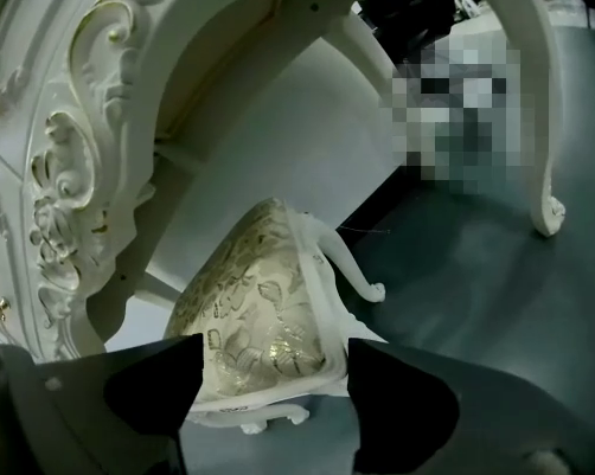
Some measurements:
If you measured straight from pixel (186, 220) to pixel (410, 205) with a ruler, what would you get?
approximately 0.751 m
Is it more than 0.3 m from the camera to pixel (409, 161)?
yep
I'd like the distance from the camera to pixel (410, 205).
approximately 0.596 m
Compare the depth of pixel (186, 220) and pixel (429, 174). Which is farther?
pixel (429, 174)
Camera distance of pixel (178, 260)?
approximately 0.527 m
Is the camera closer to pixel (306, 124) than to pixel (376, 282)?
yep
